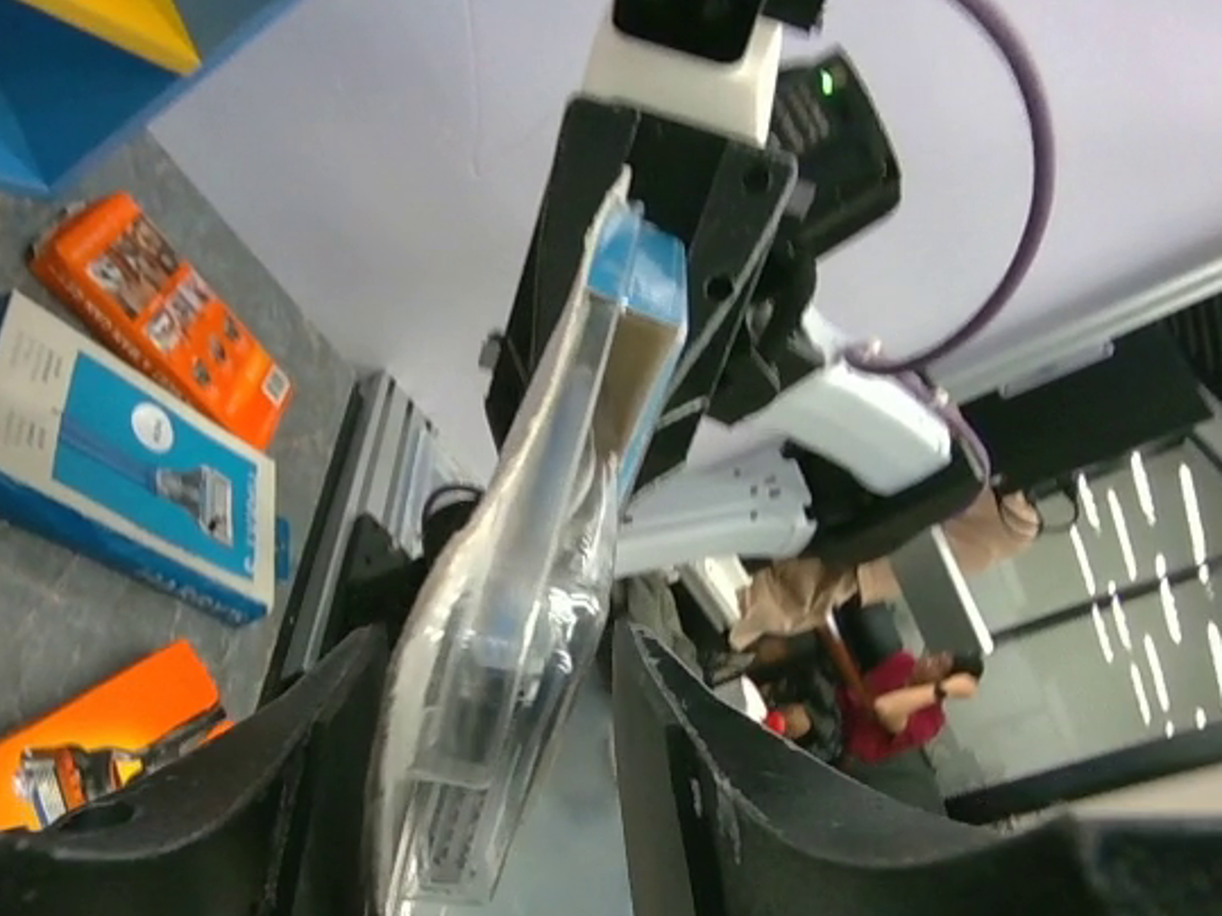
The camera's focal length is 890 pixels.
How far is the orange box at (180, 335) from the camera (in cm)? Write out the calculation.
Real size ≈ 18.0 cm
Opposite edges: (67, 218), (273, 432)
Size in the image = √((273 − 67)² + (432 − 218)²) = 297 px
Distance from the camera = focal length × real size / size in the image = 890 × 18.0 / 297 = 53.9 cm
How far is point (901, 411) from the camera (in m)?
0.50
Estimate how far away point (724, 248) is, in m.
0.25
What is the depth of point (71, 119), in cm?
52.5
